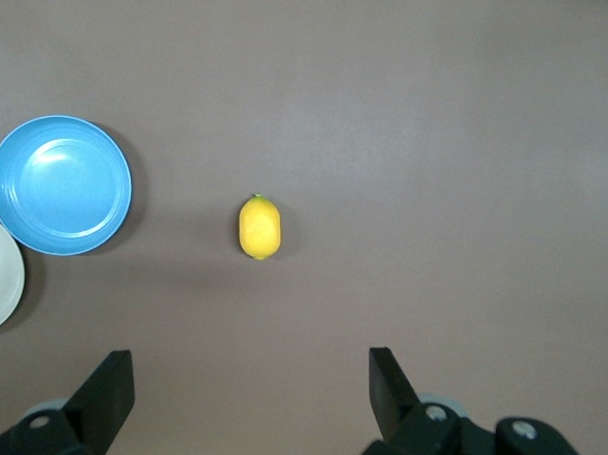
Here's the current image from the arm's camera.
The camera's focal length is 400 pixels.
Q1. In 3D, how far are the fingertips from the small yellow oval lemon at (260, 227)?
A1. 37.6 cm

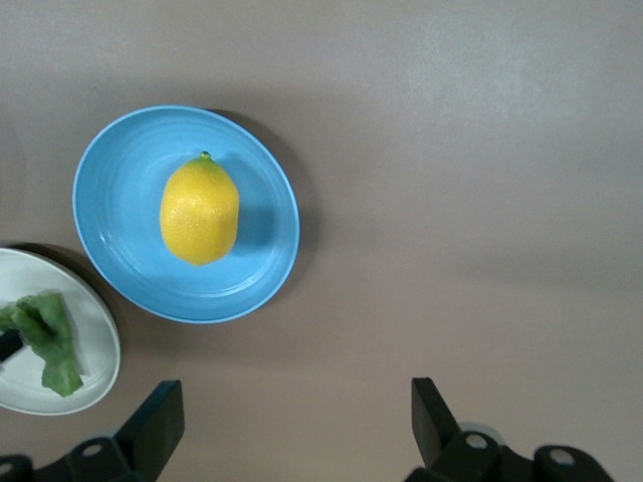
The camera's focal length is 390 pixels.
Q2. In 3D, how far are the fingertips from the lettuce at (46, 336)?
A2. 35.0 cm

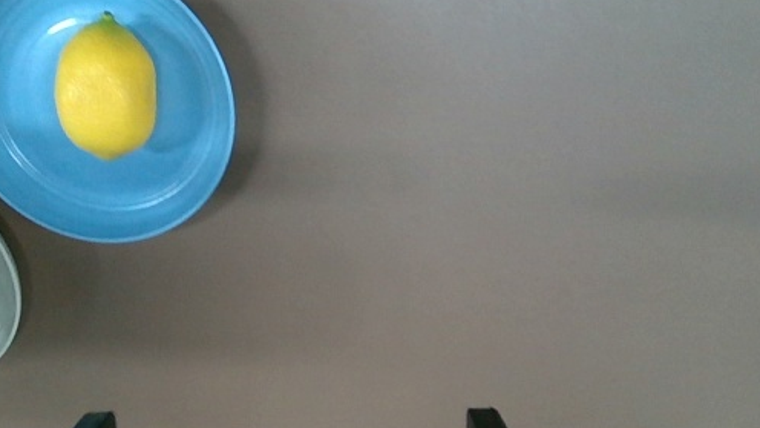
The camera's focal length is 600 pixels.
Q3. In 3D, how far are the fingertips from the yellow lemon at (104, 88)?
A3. 26.3 cm

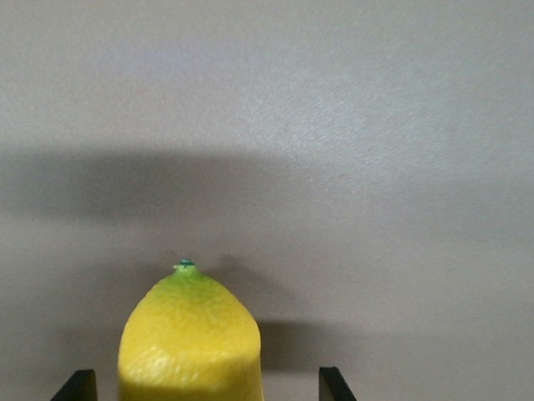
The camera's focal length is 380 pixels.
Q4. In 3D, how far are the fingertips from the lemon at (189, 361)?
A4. 4.5 cm

